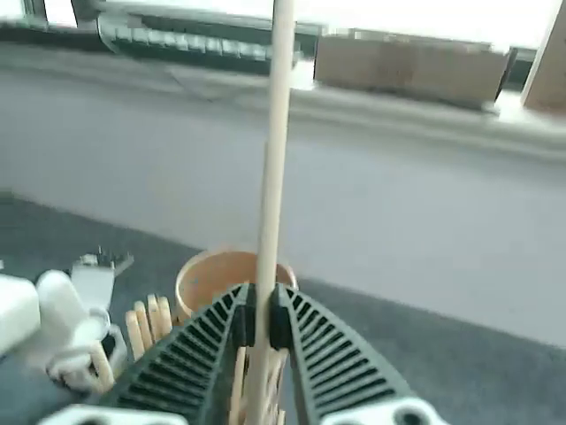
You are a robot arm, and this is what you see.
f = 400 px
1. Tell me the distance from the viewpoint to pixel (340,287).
53.7 centimeters
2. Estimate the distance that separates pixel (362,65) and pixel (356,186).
13.3 centimeters
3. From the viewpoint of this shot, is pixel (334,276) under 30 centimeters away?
no
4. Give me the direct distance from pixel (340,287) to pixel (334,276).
1.6 centimeters
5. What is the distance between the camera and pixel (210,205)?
56.3 centimeters
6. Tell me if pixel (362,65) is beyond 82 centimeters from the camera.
no
